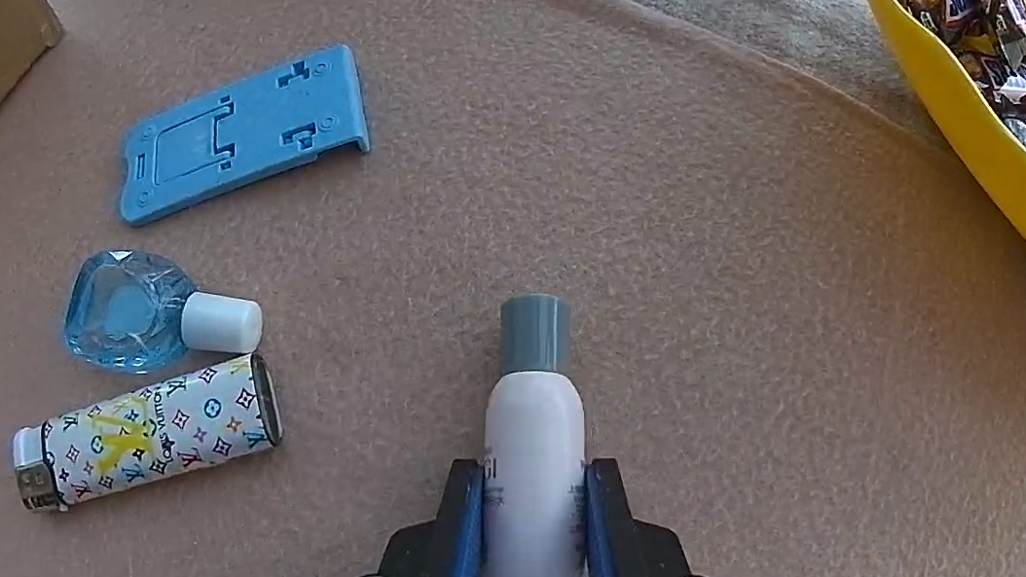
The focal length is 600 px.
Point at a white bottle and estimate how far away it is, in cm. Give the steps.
Pixel: (536, 484)
Opposite edges: (484, 471), (585, 471)
Size in the image = 585 - 484 = 101 px
True size ≈ 2.0 cm
Depth = focal length * true size / size in the image = 600 * 2.0 / 101 = 11.9 cm
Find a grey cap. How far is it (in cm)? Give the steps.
Pixel: (536, 330)
Opposite edges: (500, 335), (568, 335)
Size in the image = 568 - 500 = 68 px
True size ≈ 1.5 cm
Depth = focal length * true size / size in the image = 600 * 1.5 / 68 = 13.2 cm
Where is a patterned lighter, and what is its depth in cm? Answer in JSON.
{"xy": [149, 431], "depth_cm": 11.9}
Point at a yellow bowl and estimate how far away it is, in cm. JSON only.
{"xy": [919, 35], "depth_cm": 12.1}
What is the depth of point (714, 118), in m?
0.165
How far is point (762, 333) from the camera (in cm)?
14.5
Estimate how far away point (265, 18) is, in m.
0.172
